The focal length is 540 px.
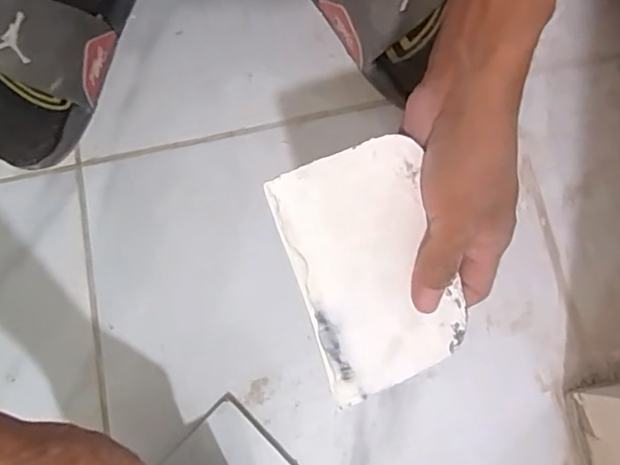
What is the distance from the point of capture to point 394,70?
0.458m

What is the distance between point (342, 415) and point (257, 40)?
34.4 centimetres

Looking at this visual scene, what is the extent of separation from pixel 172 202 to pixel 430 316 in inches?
10.37

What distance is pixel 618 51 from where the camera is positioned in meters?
0.496

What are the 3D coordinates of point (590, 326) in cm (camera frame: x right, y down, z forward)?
(22.8, 7.7, 44.3)

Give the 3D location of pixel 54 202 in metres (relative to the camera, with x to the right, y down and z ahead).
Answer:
(-0.228, -0.027, 0.487)

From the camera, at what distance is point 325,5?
1.614ft

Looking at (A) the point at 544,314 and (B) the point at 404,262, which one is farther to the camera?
(A) the point at 544,314

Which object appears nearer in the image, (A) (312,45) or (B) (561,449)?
(B) (561,449)

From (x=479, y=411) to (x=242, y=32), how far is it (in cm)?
39.4

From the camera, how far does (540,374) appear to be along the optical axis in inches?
17.23

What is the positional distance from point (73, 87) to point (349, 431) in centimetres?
37.2

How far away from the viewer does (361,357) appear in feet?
1.030

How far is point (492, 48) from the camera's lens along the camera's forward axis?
0.265 m

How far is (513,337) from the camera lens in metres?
0.444

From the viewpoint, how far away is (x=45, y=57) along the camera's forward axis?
1.483ft

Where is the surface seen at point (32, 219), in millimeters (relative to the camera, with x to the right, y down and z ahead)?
(-246, -12, 482)

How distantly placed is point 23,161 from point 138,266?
13.6 centimetres

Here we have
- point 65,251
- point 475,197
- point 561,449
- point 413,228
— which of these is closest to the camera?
point 475,197

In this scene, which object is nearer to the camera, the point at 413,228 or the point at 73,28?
the point at 413,228

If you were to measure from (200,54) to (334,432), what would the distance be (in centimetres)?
36.0

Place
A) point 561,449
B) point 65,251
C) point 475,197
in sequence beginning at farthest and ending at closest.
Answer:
point 65,251 → point 561,449 → point 475,197

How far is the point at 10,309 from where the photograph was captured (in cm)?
46.9
